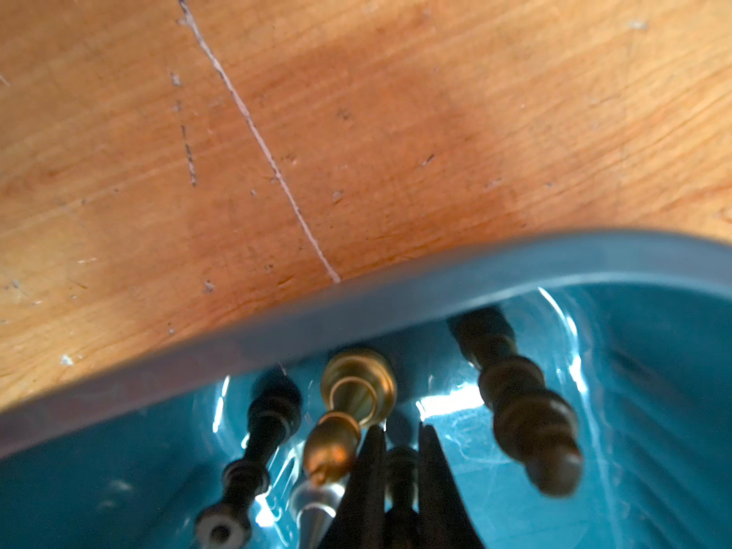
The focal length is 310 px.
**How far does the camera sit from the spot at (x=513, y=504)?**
4.5 in

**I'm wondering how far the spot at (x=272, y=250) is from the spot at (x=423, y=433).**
2.8 in

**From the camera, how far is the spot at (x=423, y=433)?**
3.4 in

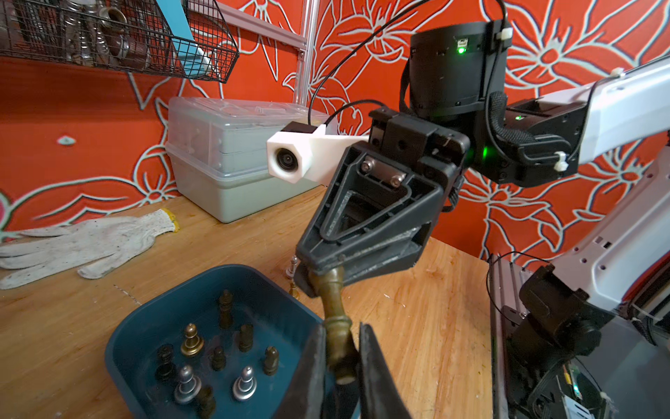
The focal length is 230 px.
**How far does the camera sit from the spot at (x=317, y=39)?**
31.2 in

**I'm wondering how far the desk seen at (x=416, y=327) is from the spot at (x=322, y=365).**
14.9 in

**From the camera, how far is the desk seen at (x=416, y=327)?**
15.5 in

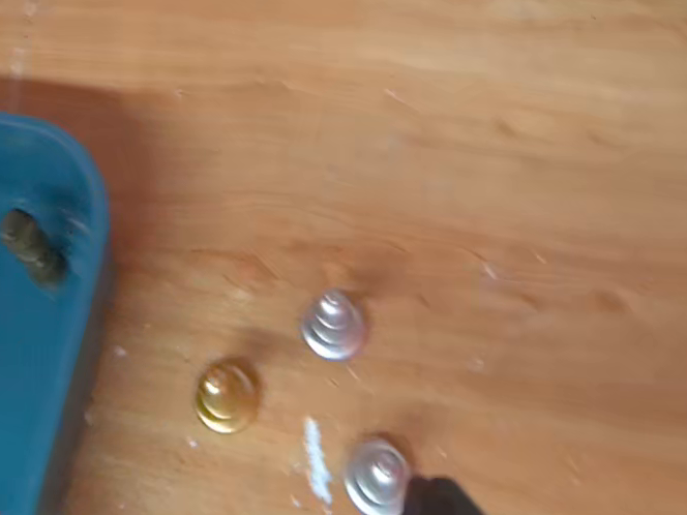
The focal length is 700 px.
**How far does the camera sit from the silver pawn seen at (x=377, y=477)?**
11.4 in

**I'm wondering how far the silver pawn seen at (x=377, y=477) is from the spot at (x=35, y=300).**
6.4 in

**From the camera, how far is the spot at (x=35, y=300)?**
12.1 in

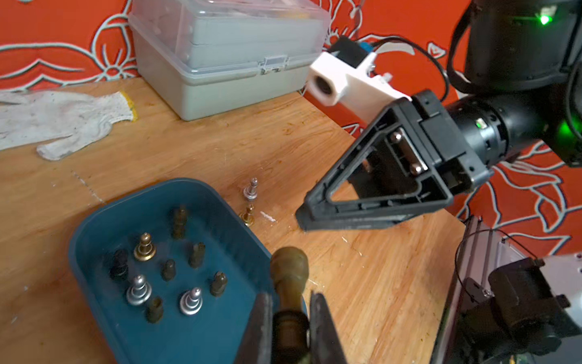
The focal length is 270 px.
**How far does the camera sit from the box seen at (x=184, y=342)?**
12.2 in

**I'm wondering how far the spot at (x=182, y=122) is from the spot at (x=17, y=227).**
11.1 in

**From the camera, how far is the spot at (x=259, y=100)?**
26.1 in

